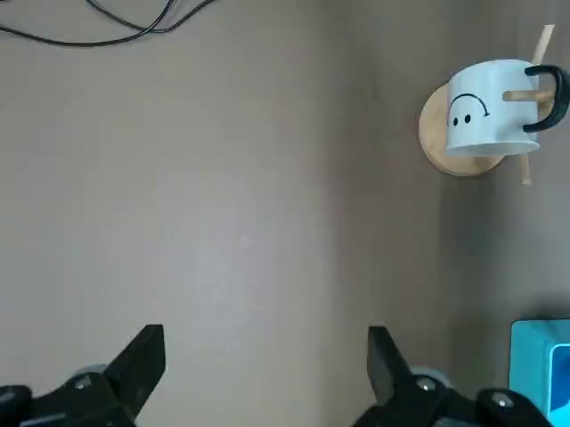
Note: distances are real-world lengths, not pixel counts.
Please determine how far apart the spot at 363,236 and the spot at 53,312 are. Tell me briefly.
Answer: The distance is about 0.549m.
How far is the spot at 40,205 from where the picture was taken? Tell me briefly.
Answer: Estimated at 0.573m.
How far does the camera sit from the spot at 204,162? Tell me briefly.
Answer: The camera is 0.563m from the spot at 204,162.
please estimate depth for the spot at 152,289
Tell me briefly.
Answer: Around 0.588m.
How far away does the spot at 261,92 sit from the point where this was shot? Tell me briefly.
Answer: Close to 0.551m.
What's the length of the vector from the spot at 40,205 to the spot at 70,206? Tell me briefly.
Answer: My estimate is 0.051m.
